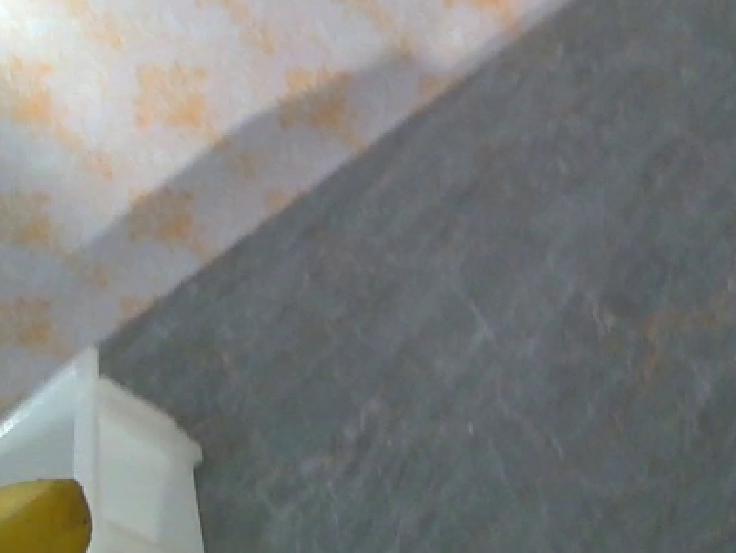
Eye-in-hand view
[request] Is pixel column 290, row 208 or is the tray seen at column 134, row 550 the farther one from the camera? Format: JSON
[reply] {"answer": "pixel column 290, row 208"}
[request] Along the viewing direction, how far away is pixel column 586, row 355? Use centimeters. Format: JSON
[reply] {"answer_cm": 30.5}
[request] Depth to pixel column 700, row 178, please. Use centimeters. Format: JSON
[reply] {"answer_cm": 32.0}
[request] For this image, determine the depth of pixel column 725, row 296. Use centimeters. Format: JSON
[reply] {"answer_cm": 27.9}
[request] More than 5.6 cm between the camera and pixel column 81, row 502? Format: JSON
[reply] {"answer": true}
